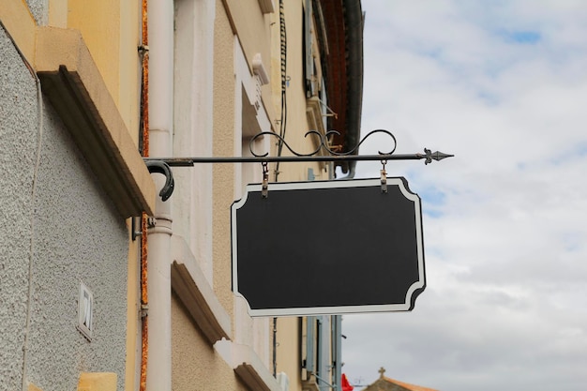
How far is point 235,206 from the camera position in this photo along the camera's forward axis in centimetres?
601

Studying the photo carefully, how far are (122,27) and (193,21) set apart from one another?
8.37 ft

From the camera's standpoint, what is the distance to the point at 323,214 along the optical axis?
19.5 ft

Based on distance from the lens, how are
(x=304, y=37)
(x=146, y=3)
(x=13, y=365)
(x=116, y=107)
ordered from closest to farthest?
1. (x=13, y=365)
2. (x=116, y=107)
3. (x=146, y=3)
4. (x=304, y=37)

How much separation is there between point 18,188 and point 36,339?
44 centimetres

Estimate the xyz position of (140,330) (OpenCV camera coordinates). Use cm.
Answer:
(-60, 53, 584)

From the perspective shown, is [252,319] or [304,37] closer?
[252,319]

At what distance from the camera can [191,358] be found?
7113 mm

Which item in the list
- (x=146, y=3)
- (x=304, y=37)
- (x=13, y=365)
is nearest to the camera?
(x=13, y=365)

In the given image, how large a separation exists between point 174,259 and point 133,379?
828mm

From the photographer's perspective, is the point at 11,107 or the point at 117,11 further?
the point at 117,11

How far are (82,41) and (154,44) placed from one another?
199cm

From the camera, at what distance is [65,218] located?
4.46 meters

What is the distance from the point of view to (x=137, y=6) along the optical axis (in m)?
6.16

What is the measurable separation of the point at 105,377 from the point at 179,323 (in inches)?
81.3

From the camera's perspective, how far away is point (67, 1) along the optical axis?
5323mm

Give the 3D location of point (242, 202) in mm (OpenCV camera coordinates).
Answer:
(-206, 26, 6001)

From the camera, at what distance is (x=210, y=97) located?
26.6 ft

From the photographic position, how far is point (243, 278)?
19.4ft

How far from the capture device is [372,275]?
5781 mm

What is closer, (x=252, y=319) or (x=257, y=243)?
(x=257, y=243)

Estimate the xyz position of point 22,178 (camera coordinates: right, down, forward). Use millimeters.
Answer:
(-721, -45, 3977)

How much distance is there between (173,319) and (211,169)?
1705 mm
